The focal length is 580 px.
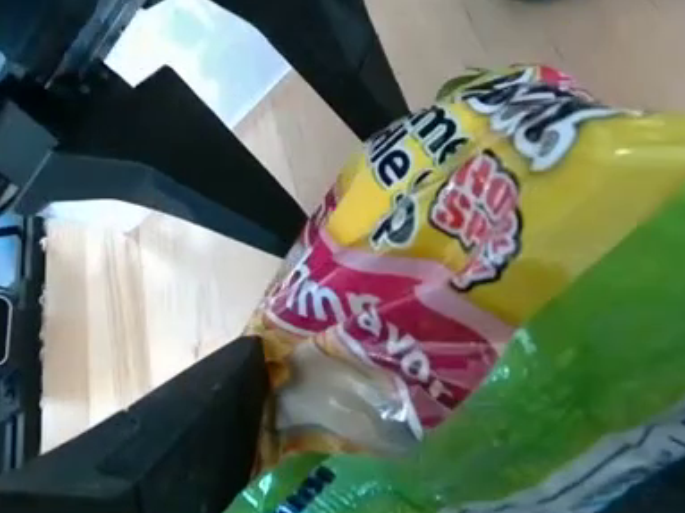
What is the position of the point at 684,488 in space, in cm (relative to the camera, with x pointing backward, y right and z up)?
(-6.7, 4.0, -2.7)

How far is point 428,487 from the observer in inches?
2.71

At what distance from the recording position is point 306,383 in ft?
0.301

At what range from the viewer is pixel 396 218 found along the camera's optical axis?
8.9 cm

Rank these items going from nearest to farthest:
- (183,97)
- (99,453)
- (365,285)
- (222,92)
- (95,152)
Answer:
(99,453), (365,285), (95,152), (183,97), (222,92)

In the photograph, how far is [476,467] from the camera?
66 mm

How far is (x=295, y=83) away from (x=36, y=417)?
0.218m

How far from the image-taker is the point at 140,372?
0.246 metres

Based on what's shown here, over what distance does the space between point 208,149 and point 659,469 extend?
12.4 centimetres

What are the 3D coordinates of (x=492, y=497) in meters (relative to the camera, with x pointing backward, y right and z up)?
(-0.066, 0.017, -0.028)

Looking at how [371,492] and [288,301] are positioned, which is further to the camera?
[288,301]

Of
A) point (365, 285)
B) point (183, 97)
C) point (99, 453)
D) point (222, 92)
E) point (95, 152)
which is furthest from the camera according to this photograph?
point (222, 92)

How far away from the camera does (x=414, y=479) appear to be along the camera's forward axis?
0.070m

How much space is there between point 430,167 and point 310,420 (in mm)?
43

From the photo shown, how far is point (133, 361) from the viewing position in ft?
0.825

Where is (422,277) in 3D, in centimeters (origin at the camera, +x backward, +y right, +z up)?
(-8.1, 1.1, -0.3)

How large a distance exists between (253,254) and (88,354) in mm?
116

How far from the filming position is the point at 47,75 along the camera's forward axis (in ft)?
0.426

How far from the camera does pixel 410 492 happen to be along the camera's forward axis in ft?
0.230

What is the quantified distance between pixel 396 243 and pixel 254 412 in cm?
3.4

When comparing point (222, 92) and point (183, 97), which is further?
point (222, 92)

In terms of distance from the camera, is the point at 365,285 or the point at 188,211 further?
the point at 188,211

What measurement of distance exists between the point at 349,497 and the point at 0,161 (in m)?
0.113
